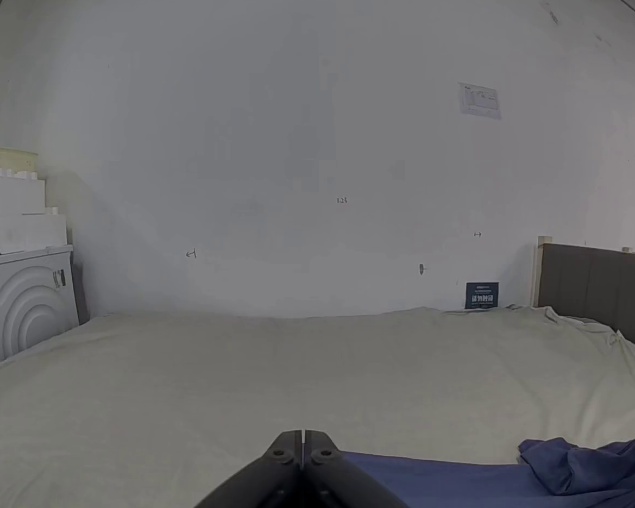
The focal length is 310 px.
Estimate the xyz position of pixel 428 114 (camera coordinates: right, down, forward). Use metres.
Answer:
(0.483, -0.621, 1.229)

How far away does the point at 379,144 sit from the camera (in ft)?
4.05

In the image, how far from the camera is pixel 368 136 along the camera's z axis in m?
1.23

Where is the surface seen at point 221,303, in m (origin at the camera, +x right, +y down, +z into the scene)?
(-0.408, 0.207, 1.257)

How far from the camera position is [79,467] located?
28.6cm

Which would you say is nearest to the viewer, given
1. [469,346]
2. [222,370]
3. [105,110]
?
[222,370]

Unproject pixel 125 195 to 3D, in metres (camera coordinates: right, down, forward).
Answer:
(-0.869, -0.294, 1.225)

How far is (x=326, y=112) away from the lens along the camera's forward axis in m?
1.22

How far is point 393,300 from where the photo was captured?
4.153 ft

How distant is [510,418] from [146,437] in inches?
25.42

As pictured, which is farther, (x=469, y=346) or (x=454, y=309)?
(x=454, y=309)

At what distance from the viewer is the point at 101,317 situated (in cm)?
108.8

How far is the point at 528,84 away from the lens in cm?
121.0

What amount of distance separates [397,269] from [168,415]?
102.7 centimetres

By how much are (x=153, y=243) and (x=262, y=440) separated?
109.8 centimetres

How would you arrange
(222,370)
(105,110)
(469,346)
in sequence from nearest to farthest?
1. (222,370)
2. (469,346)
3. (105,110)

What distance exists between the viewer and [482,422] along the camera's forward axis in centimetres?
43.8

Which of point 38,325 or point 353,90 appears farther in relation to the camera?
point 353,90

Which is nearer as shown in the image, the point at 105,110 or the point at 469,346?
the point at 469,346

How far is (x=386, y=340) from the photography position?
2.862 ft

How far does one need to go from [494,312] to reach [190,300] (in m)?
1.30

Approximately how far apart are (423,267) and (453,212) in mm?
276

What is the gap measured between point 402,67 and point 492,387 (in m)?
1.30
